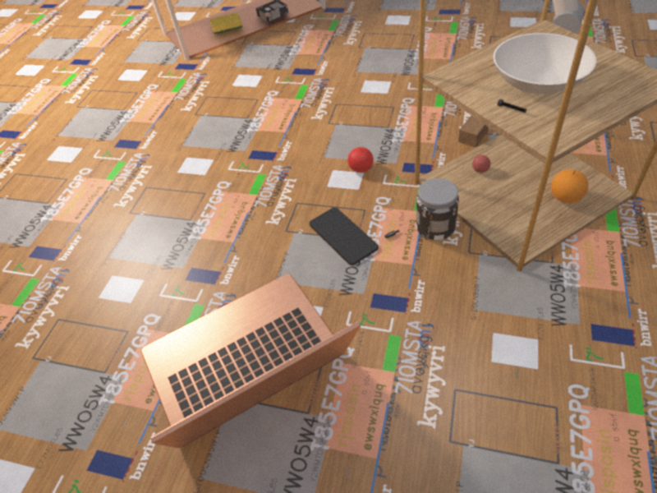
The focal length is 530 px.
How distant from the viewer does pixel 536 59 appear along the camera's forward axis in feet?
3.205

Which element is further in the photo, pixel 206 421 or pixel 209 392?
pixel 209 392

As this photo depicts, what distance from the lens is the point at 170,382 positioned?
919 millimetres

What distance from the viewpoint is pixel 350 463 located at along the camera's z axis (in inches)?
31.93

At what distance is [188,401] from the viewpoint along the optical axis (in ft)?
2.932

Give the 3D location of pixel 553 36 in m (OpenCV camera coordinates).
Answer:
(0.409, -0.382, 0.962)

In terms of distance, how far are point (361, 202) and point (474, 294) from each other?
0.334m

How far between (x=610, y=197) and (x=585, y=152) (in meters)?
0.163

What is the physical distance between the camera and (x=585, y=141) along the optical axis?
84.1 cm

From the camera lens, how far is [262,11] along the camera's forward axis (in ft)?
5.824

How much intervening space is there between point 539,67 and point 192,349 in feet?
2.684

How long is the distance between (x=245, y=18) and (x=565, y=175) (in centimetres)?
124.6

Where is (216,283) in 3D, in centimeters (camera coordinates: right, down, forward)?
(-22.8, 7.4, 107.2)

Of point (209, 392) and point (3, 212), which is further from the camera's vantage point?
point (3, 212)

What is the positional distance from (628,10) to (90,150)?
5.347ft

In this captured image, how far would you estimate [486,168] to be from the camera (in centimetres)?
116.3

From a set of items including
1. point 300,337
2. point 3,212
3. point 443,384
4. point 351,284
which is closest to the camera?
point 443,384

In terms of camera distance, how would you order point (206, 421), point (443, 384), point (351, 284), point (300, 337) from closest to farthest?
1. point (206, 421)
2. point (443, 384)
3. point (300, 337)
4. point (351, 284)

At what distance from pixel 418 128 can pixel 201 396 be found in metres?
0.665

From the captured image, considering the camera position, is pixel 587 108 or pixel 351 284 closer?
pixel 587 108

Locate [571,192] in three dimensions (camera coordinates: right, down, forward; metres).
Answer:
(0.486, -0.108, 1.056)

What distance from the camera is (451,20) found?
1678mm

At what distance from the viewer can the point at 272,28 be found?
69.47 inches
